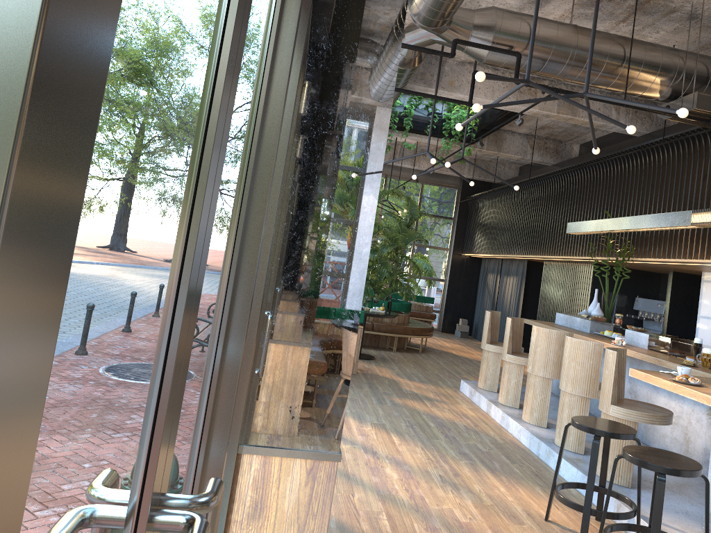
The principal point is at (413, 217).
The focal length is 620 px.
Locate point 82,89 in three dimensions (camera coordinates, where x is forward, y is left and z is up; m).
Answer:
(0.23, 0.12, 0.05)

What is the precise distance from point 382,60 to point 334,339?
1132 millimetres

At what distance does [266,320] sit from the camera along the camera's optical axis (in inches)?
92.9

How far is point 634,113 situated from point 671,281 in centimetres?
253

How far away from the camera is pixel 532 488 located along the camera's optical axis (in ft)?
15.4

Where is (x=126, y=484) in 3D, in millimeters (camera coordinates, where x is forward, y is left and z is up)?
(711, 331, -308)

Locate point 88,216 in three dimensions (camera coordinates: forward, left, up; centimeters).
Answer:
(44, 23, 0)

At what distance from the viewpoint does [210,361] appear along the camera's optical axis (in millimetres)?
1409

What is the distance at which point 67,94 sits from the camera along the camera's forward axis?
0.22 meters

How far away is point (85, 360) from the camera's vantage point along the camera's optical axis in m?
0.48

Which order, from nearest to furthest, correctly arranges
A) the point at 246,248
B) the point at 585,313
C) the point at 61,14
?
the point at 61,14 < the point at 246,248 < the point at 585,313

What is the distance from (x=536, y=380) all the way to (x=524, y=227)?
233 inches

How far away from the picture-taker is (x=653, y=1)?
6.05 metres

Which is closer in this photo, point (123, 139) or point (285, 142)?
point (123, 139)

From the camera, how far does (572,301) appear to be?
1056 cm

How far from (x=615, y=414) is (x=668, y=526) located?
0.89 metres

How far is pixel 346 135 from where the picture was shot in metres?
2.46

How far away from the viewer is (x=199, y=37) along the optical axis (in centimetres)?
71

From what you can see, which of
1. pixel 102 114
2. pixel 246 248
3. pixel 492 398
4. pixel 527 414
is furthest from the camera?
pixel 492 398

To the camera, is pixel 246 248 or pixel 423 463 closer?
pixel 246 248

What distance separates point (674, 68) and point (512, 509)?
422 cm

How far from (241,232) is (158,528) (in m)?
0.79

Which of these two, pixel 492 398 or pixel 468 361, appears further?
pixel 468 361
